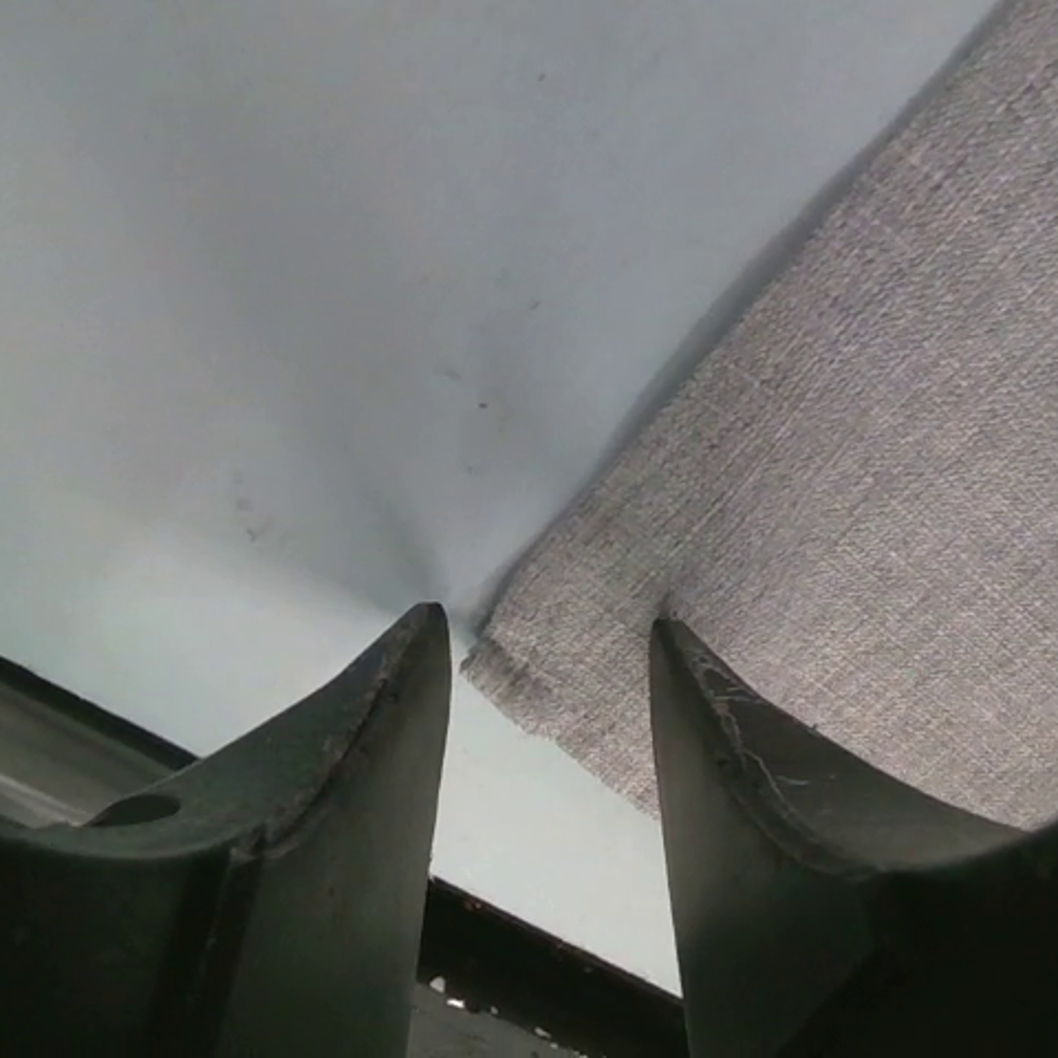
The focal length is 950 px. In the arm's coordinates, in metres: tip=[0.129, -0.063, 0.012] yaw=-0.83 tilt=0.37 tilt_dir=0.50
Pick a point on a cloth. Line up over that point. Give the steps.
Cloth: pixel (1041, 497)
Where the gripper would land: (535, 616)
Error right in the image ≈ 0.082 m
Error up in the image ≈ 0.019 m
Image right, in the arm's axes = (cos(yaw), sin(yaw)) = (cos(-0.83), sin(-0.83)) = (0.675, -0.738)
Image up, in the arm's axes = (-sin(yaw), cos(yaw)) = (0.738, 0.675)
Move = error right * image right + error up * image up = 0.082 * (0.675, -0.738) + 0.019 * (0.738, 0.675) = (0.069, -0.048) m
Target = tip + move = (0.129, -0.063) + (0.069, -0.048) = (0.198, -0.111) m
Distance to move = sqrt(0.069^2 + (-0.048)^2) = 0.084 m
Lined up already (within 0.02 m)? 0.084 >= 0.02, so no
